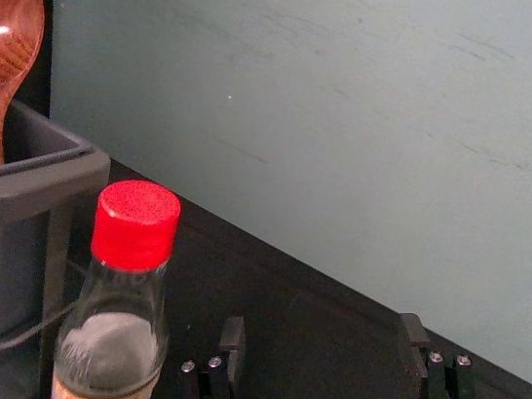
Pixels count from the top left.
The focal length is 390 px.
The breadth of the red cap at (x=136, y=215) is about 2.7 centimeters.
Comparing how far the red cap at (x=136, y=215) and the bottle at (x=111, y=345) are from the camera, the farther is the bottle.
